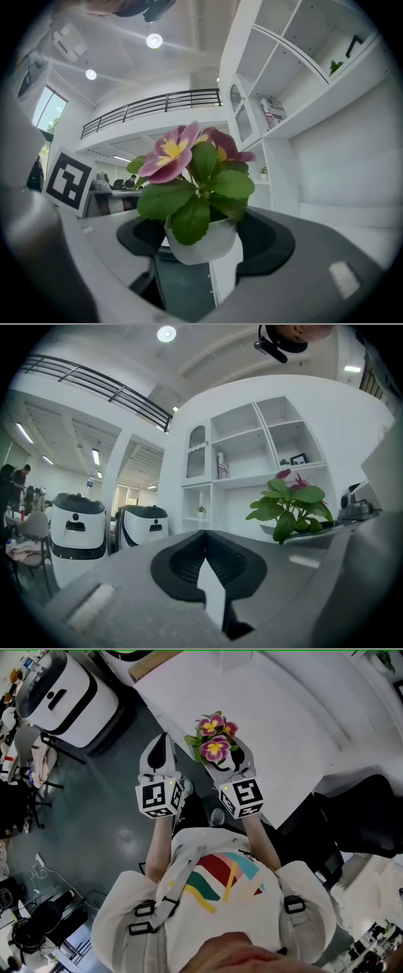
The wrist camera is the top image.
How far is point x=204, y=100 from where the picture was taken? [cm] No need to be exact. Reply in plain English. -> From the lens, point x=204, y=100 is about 249 centimeters away.
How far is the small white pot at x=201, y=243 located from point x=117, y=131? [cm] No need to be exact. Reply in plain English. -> The vector from the small white pot at x=201, y=243 to point x=117, y=131 has a length of 340 centimeters.
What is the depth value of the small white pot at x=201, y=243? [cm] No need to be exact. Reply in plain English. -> The small white pot at x=201, y=243 sits 6 centimeters from the camera.
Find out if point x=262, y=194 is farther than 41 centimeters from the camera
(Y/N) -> Y.
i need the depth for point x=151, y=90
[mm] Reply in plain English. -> The depth of point x=151, y=90 is 2737 millimeters.
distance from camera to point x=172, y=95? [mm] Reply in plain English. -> Looking through the camera, point x=172, y=95 is about 2526 millimeters away.
